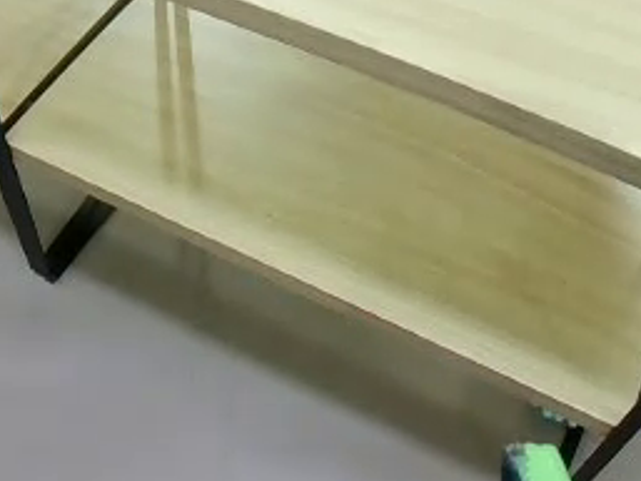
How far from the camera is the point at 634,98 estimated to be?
1.055 ft

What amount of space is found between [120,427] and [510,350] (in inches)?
10.95

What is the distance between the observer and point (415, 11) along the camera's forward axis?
0.34m

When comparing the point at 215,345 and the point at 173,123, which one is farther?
the point at 215,345

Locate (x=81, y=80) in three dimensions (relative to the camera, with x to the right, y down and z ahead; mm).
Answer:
(-152, -103, 557)

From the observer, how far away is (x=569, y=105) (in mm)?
317

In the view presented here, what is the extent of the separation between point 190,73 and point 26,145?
0.12 metres

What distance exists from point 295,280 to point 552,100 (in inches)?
8.10

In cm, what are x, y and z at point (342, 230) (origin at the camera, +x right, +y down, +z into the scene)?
(1.3, -0.5, 50.0)

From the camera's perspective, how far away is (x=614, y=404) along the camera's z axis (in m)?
0.45

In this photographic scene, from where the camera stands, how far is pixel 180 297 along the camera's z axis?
65.4cm

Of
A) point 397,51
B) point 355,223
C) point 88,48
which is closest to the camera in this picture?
point 397,51

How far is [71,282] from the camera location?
0.66 metres

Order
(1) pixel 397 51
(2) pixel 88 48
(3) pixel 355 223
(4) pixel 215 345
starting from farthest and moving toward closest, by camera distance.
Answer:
(4) pixel 215 345
(2) pixel 88 48
(3) pixel 355 223
(1) pixel 397 51

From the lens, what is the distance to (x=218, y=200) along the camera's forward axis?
50.8cm

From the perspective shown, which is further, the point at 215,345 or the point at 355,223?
the point at 215,345

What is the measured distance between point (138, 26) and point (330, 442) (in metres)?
0.31

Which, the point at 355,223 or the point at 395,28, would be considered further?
the point at 355,223

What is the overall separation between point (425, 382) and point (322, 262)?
178mm

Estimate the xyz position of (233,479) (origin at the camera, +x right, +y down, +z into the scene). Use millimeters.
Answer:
(-56, 158, 579)

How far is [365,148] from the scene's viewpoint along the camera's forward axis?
1.753ft

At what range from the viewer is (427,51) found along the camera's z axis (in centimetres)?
32.7

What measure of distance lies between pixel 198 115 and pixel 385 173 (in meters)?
0.12
